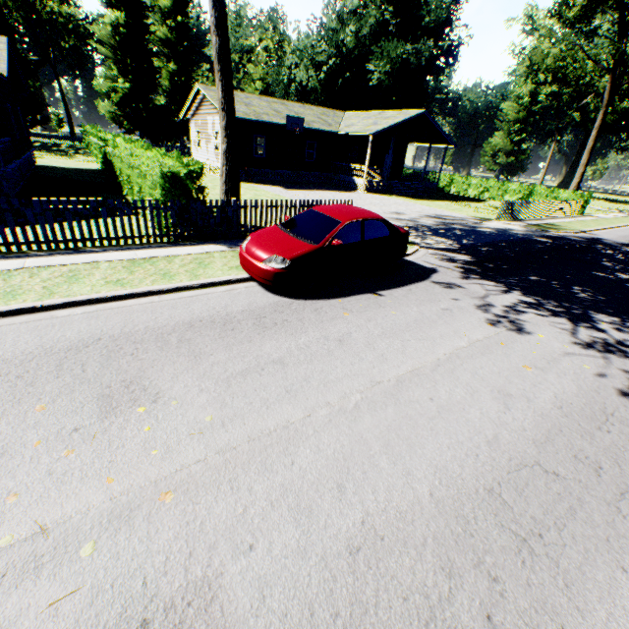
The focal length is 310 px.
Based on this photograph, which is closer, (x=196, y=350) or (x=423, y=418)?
(x=423, y=418)

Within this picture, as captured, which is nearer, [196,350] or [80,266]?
[196,350]

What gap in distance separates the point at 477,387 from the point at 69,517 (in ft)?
16.8

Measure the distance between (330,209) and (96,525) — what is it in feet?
24.3

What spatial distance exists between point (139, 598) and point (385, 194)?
3013 cm

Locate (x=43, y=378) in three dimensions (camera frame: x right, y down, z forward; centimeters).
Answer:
(-356, 85, 413)

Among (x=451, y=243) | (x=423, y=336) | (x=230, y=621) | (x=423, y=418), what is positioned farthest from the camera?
(x=451, y=243)

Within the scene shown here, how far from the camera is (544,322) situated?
23.5 ft

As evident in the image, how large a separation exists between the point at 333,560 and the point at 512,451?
2.56 meters

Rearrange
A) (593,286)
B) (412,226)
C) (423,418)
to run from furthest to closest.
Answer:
(412,226) > (593,286) > (423,418)

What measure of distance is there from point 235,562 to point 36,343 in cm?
451

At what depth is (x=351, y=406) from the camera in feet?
13.8

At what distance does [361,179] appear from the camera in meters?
26.9

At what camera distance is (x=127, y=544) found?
8.44 feet

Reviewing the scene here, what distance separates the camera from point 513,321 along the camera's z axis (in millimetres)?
7059

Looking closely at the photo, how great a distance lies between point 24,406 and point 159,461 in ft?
6.33

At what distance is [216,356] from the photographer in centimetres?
491

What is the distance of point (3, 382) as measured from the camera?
4008mm

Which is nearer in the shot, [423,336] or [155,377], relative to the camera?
[155,377]

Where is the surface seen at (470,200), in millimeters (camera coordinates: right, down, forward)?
(15378, -11303, 31047)

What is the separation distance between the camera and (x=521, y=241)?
49.6ft

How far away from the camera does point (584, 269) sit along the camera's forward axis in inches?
457

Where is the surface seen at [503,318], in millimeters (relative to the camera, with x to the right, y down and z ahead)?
(4300, 101, 7148)
